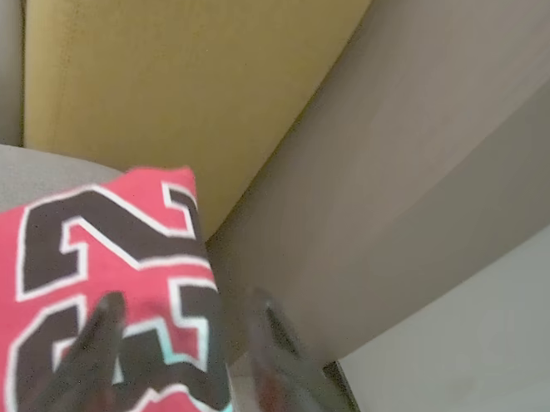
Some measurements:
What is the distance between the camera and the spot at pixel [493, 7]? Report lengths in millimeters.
391 mm.
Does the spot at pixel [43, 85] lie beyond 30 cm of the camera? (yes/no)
Yes.
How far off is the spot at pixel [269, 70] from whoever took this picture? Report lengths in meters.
0.440 m.
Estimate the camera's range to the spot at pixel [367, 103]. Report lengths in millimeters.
483 mm.
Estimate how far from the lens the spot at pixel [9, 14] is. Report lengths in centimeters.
53.8 cm.
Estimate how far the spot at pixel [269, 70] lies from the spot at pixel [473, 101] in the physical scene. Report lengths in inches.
7.1 in.
